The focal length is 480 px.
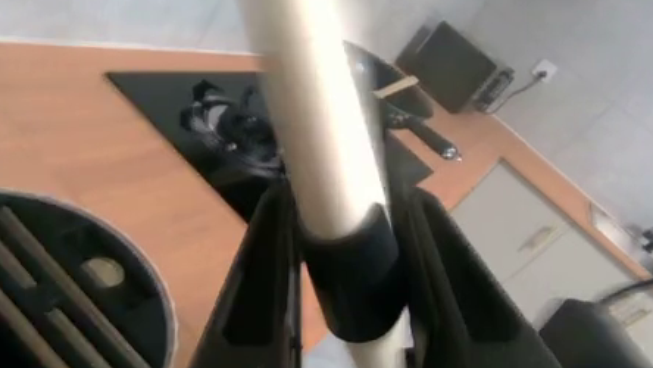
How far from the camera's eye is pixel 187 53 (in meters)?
0.918

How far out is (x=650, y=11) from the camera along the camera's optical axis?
1.714 m

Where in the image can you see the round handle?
(318, 114)

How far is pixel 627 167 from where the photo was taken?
1.850 m

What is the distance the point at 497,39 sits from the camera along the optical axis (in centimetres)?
193.2

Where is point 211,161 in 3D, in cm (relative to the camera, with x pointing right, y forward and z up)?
(-17.0, 70.1, 3.2)

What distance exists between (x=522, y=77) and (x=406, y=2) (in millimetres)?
704

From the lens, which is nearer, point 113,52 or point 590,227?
point 113,52

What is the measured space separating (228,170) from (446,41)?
1271 mm

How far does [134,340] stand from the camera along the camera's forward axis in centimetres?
20.8

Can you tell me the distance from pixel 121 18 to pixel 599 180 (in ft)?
5.966

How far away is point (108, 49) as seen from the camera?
2.495 ft

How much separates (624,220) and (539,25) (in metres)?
0.828

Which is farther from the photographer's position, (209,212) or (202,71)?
(202,71)

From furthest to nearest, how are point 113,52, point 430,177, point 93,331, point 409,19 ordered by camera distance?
point 409,19
point 430,177
point 113,52
point 93,331

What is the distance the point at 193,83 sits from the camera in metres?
0.839

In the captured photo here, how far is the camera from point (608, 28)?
1.777 metres

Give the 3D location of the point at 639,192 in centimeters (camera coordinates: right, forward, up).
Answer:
(120.7, 185.2, -3.3)
